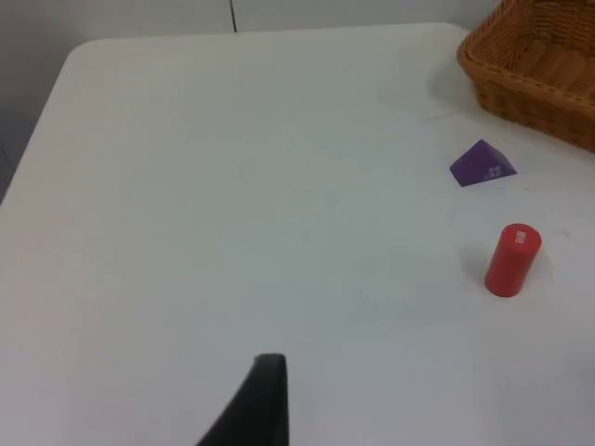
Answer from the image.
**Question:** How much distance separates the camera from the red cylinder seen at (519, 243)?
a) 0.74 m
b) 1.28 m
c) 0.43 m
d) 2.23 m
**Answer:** c)

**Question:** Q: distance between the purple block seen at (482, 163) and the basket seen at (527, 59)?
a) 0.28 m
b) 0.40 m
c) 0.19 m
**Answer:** c)

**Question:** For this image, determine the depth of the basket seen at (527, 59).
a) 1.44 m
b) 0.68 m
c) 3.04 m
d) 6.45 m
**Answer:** b)

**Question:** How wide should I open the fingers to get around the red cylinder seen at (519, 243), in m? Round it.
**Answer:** 0.03 m

